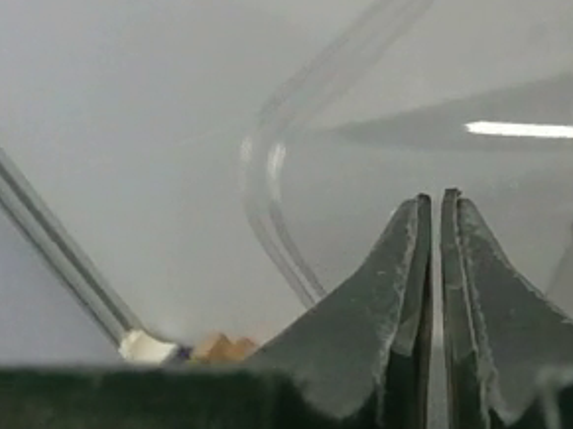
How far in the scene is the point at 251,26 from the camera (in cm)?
67.2

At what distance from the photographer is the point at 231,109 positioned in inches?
29.21

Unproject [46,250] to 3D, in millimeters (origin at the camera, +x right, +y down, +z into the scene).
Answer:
(-258, 37, 1016)

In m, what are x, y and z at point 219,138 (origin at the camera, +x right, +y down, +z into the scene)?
(-0.056, -0.068, 0.775)

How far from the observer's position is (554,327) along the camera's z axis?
0.09 metres

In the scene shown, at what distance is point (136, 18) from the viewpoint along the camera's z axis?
738mm

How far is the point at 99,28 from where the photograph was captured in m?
0.77

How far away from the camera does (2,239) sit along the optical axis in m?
1.00

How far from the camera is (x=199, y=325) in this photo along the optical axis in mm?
989

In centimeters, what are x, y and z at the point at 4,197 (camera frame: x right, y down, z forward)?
(-29.8, -2.2, 99.6)

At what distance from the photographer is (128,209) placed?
92.4cm

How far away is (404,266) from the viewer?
0.11 metres
